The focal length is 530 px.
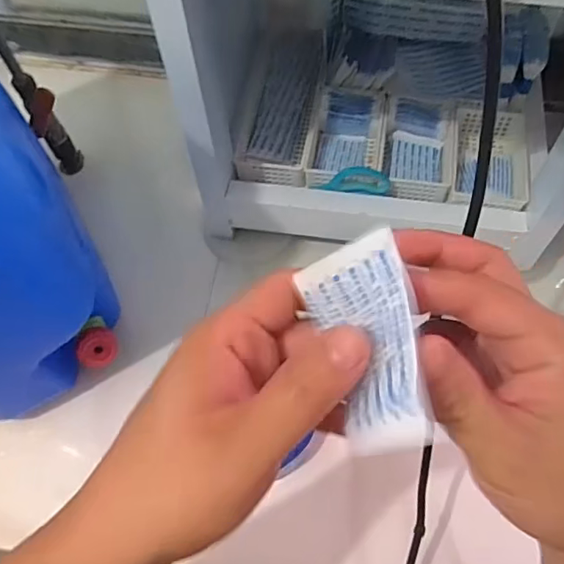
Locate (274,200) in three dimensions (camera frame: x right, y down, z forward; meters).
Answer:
(-0.008, -0.083, 0.536)

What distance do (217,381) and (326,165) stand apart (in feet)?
1.399

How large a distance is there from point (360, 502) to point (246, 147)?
0.389 m

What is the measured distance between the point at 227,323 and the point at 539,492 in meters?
0.135

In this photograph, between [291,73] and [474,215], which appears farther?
[291,73]

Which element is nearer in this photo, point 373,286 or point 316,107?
point 373,286

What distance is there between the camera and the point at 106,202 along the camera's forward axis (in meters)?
0.692

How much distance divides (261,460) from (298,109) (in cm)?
51.5

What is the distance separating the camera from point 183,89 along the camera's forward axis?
1.405 feet

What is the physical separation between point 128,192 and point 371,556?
52.1 cm

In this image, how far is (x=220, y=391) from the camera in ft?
0.665

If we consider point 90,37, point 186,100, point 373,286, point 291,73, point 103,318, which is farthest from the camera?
point 90,37

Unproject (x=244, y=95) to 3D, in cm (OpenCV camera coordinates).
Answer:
(-4.3, -21.7, 62.0)

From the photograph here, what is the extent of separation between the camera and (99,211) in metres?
0.683

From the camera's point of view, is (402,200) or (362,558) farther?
(402,200)

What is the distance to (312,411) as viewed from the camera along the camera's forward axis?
191 mm

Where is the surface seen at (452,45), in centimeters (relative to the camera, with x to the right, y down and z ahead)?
(19.7, -27.3, 60.9)

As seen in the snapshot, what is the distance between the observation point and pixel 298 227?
0.551m

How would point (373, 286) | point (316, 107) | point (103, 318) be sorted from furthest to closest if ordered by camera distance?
point (316, 107) > point (103, 318) > point (373, 286)

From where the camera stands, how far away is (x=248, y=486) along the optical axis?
18.9cm

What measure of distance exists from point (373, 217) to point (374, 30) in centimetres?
24.2

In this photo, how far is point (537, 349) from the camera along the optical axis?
0.204 metres

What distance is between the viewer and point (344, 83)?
59.9 cm
